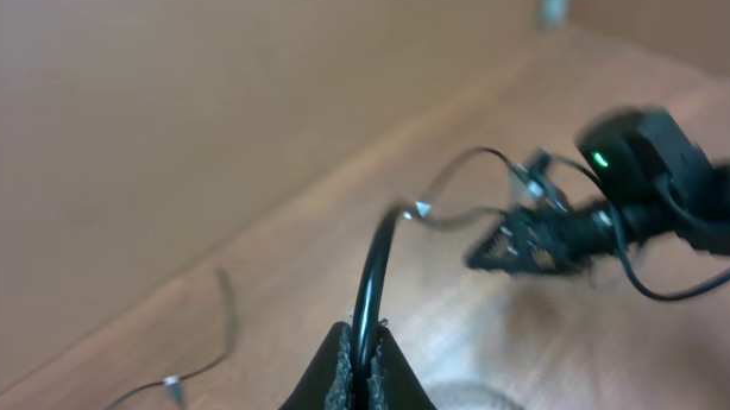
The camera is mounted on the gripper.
Work out how far the surface at (299, 155) is from the camera's viewpoint.
=> around 788 millimetres
What's the distance from my viewpoint to the surface at (55, 155)?
=> around 536 millimetres
farther from camera: the surface at (143, 326) than the surface at (404, 363)?
=> yes
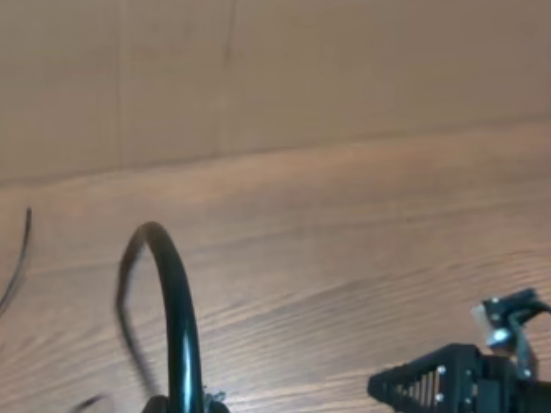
Work out how far the surface at (435, 207) is from the camera's viewpoint.
=> around 871 millimetres
What's the distance from my viewpoint to the surface at (546, 90)?
=> around 1004 millimetres
farther from camera: the surface at (167, 130) than the surface at (148, 22)?
=> yes
